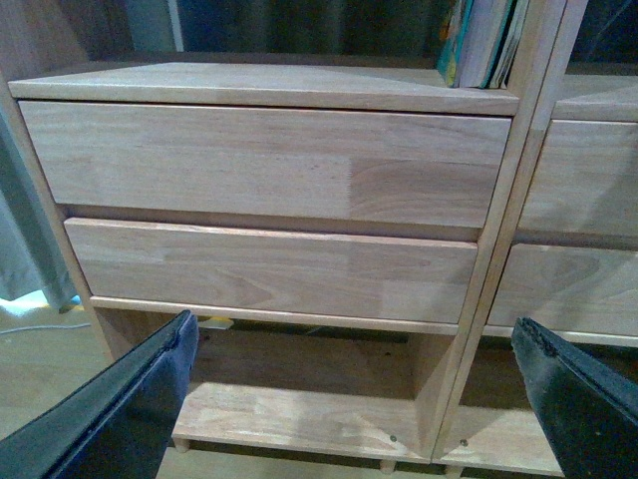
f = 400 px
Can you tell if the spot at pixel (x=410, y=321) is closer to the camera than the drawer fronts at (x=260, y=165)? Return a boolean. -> false
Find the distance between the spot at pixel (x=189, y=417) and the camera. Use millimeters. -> 778 mm
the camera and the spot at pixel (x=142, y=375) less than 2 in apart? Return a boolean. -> false
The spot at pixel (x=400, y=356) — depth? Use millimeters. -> 919 mm
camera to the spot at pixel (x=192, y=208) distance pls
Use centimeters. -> 49.8 cm
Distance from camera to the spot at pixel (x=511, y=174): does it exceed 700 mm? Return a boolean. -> false
